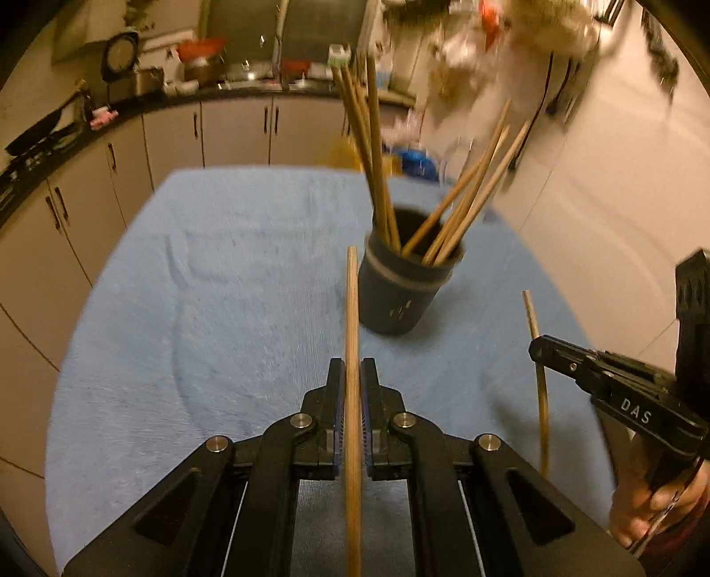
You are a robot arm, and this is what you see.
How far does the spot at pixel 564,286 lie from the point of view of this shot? around 0.499 meters
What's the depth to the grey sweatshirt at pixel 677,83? not in frame
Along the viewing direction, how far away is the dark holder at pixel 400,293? around 0.236 meters
